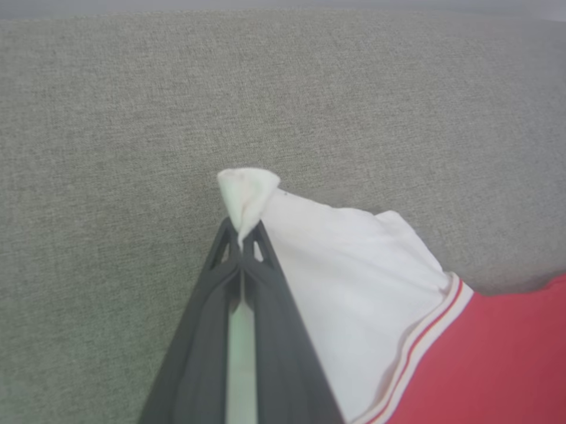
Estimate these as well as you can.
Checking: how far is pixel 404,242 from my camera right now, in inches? Its depth is about 7.6 inches.
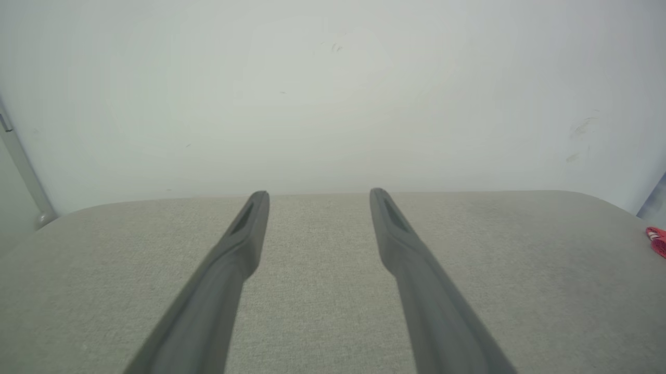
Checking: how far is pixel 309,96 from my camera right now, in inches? Its depth is about 21.5 inches.
